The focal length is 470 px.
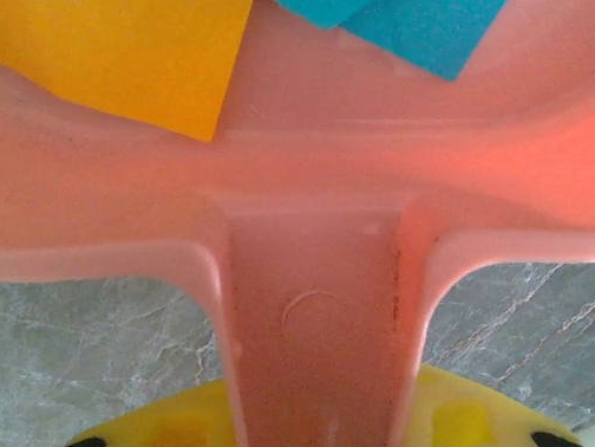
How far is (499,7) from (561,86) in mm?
18

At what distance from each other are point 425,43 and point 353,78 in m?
0.013

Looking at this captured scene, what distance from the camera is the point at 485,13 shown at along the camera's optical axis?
0.069 m

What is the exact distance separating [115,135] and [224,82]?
21 millimetres

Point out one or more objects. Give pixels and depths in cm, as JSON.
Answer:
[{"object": "pink plastic dustpan", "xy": [318, 161], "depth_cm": 7.3}]

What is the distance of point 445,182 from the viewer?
6.9 centimetres

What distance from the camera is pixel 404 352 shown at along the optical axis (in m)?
0.064

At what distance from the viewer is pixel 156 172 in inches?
2.81

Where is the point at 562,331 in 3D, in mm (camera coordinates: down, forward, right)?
(35, 147, 86)

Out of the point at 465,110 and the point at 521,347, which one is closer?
the point at 465,110

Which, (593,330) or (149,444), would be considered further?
(593,330)

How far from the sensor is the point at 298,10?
0.066m

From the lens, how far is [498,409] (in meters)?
0.068

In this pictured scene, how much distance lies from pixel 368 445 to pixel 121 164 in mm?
58

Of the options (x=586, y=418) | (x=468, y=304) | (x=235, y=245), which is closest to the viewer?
(x=235, y=245)

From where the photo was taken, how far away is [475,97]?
3.03 inches

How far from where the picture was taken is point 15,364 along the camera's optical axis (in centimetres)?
13.2

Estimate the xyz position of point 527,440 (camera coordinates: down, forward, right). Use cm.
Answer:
(2.9, 6.1, 3.1)
